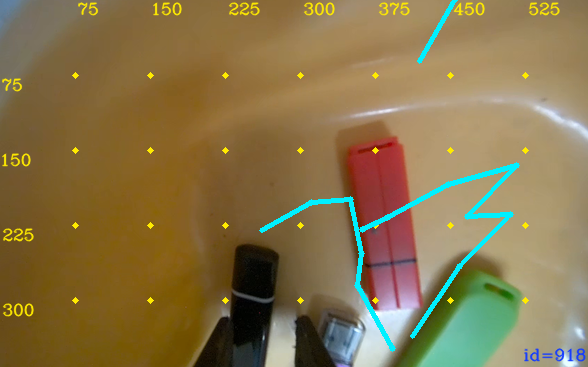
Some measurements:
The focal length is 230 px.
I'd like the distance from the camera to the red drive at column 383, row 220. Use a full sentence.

Seen from the camera, the red drive at column 383, row 220 lies at a depth of 8.3 cm.

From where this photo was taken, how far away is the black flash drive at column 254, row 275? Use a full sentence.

The camera sees the black flash drive at column 254, row 275 at a depth of 8.9 cm.

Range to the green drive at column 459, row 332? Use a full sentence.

The green drive at column 459, row 332 appears at a camera distance of 8.5 cm.

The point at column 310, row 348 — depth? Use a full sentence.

The depth of the point at column 310, row 348 is 7.5 cm.

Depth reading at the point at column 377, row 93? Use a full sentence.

Along the camera's viewing axis, the point at column 377, row 93 is 8.2 cm out.

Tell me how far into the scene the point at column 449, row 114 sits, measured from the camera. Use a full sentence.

The image puts the point at column 449, row 114 at a depth of 8.3 cm.

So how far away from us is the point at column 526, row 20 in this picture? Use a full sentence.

Measured from the camera, the point at column 526, row 20 is 7.3 cm away.

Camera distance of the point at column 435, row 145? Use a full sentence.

The point at column 435, row 145 has a depth from the camera of 8.5 cm.

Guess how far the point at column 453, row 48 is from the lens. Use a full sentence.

The scene depth at the point at column 453, row 48 is 7.7 cm.

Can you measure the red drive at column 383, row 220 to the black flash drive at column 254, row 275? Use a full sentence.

The black flash drive at column 254, row 275 lies at a distance from the red drive at column 383, row 220 of about 5.1 cm.

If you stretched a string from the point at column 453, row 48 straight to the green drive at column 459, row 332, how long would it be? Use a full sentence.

In the real scene, the point at column 453, row 48 and the green drive at column 459, row 332 are separated by 8.7 cm, point to point.

